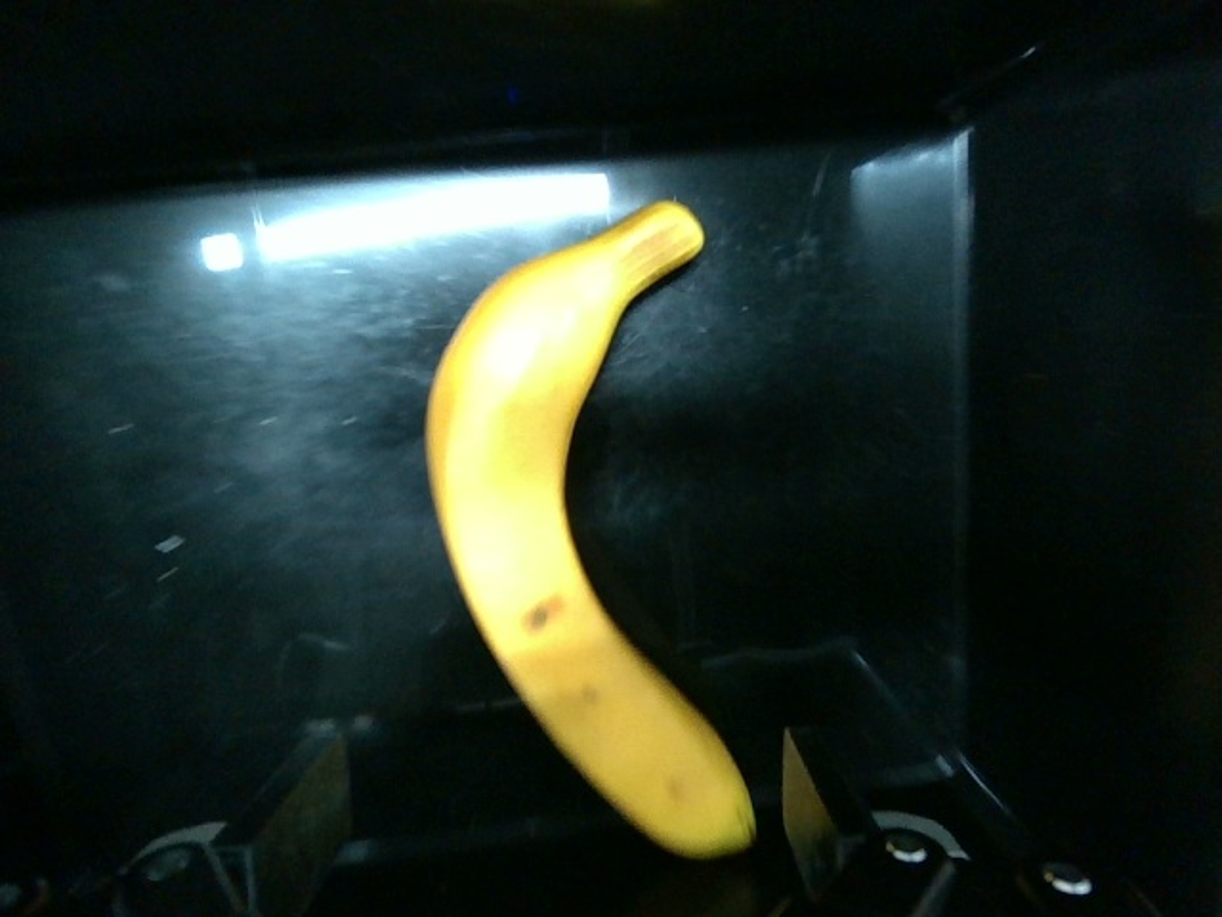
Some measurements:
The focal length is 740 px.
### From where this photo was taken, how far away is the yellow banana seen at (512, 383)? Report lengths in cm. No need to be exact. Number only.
19

